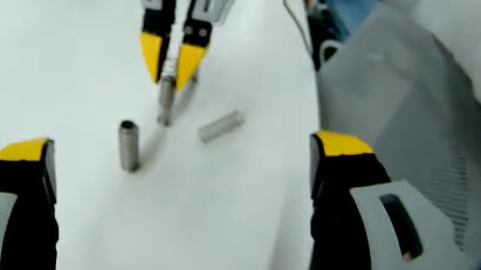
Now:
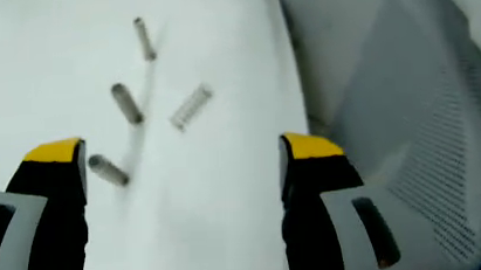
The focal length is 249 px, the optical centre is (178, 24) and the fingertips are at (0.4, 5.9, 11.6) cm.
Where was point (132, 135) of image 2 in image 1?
[157, 133]
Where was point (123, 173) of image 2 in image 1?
[138, 160]
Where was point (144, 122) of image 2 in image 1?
[170, 128]
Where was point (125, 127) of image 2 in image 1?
[153, 125]
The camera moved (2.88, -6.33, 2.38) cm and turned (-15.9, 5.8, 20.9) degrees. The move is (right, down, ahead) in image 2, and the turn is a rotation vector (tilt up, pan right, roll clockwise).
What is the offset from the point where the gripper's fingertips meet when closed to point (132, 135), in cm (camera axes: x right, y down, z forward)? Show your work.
Same point in image 1: (157, 133)
Lens distortion: noticeable, but triangulation still works here
Corrected for the turn = (157, 133) rotated by (15.9, -5.8, -20.9) degrees = (160, 64)
Disparity in y = 64 − 135 = -71 px
Pixels from centre = 64 − 24 = 40 px
Depth = (focal length × move down − pixels from centre × move ahead) ÷ disparity = (249 × (-6.33) − 40 × 2.38) ÷ (-71) = (-1576.17 − 95.2) ÷ (-71) = -1671.37 ÷ (-71) = 23.5 cm
Right of the camera ≈ -4.7 cm
Down from the camera ≈ 11.4 cm
Offset = (right, down, depth) − fingertips = (-4.7, 11.4, 23.5) − (0.4, 5.9, 11.6) = (-5.1, 5.5, 11.9) cm
Between the fingers? no
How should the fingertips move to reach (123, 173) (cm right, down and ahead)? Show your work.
Same point in image 1: (138, 160)
Lens distortion: too large to triangulate
Depth by eye ≈ 19.1 cm
Right of the camera ≈ -4.9 cm
Down from the camera ≈ 13.4 cm
Offset = (right, down, depth) − fingertips = (-4.9, 13.4, 19.1) − (0.4, 5.9, 11.6) = (-5.3, 7.5, 7.5) cm
Between the fingers? no
